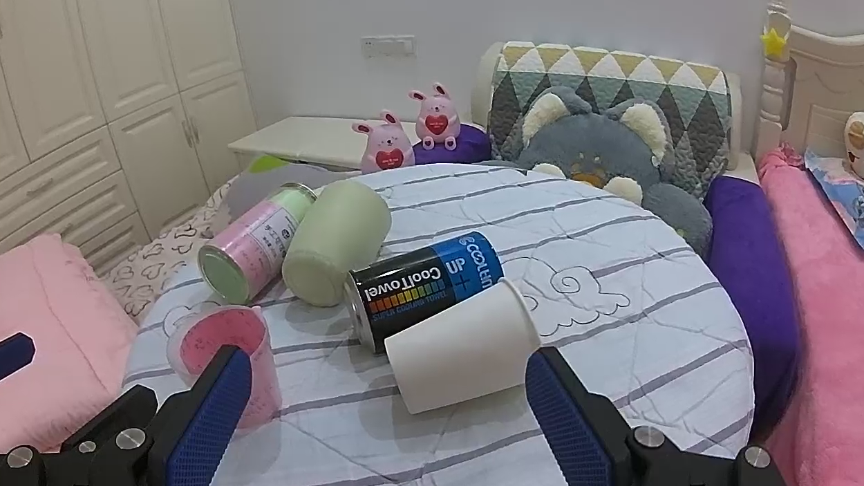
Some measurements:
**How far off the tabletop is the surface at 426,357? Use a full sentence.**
Measured up from the tabletop, the surface at 426,357 is at 4.6 cm.

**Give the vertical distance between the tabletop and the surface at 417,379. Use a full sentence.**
Relative to the tabletop, the height of the surface at 417,379 is 3.8 cm.

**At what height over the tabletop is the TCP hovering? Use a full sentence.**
To bring its tips level with the tabletop, the hand must descend 13.4 cm.

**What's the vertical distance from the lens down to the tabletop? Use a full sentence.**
The camera is 23.2 cm above the tabletop.

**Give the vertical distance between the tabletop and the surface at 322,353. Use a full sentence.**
Relative to the tabletop, the height of the surface at 322,353 is 0.0 cm.

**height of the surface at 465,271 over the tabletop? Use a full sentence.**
Measured up from the tabletop, the surface at 465,271 is at 4.9 cm.

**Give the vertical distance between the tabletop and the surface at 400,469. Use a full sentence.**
Measured up from the tabletop, the surface at 400,469 is at 0.0 cm.

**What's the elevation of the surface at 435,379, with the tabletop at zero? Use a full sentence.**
Relative to the tabletop, the height of the surface at 435,379 is 3.7 cm.

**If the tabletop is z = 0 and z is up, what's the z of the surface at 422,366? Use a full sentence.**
Relative to the tabletop, the height of the surface at 422,366 is 4.3 cm.

